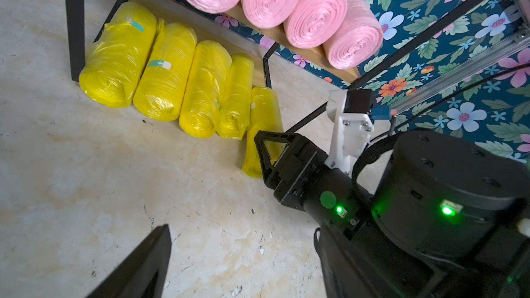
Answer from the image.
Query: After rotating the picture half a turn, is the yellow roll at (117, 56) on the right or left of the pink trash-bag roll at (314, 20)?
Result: right
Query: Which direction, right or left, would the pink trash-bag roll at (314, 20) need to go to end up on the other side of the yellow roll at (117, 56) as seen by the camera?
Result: left
